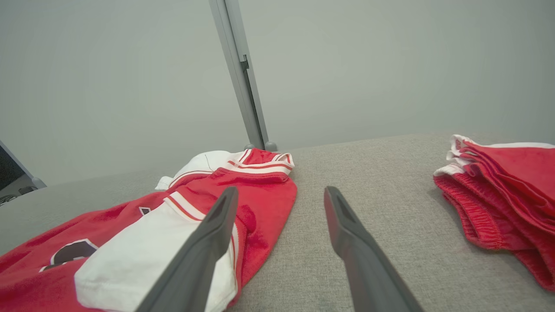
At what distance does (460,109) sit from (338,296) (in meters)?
0.723

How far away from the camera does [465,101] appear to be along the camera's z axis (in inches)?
23.40

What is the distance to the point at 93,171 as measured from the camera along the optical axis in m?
0.839

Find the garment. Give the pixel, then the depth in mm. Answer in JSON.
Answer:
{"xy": [260, 195], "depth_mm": 238}

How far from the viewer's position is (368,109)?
0.631m

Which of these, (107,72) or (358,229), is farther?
(107,72)

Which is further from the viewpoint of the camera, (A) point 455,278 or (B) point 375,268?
(A) point 455,278

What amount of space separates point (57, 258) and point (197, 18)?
1.912 feet

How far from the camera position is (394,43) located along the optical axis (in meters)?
0.530

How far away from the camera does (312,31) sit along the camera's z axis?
529 millimetres

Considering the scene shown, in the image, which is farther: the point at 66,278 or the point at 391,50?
the point at 391,50

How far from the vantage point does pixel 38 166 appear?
0.842 m

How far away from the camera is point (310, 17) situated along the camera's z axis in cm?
51.3

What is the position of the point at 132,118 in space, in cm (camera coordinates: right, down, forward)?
(-47.6, -18.3, 69.8)

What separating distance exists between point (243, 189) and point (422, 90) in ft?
2.020

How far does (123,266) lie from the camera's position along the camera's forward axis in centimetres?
16.1

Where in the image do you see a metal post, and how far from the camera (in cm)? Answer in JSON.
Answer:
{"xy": [243, 73], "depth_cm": 61.2}

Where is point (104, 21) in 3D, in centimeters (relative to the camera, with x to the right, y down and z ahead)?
(-45.7, -40.3, 54.4)

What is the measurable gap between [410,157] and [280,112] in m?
0.430
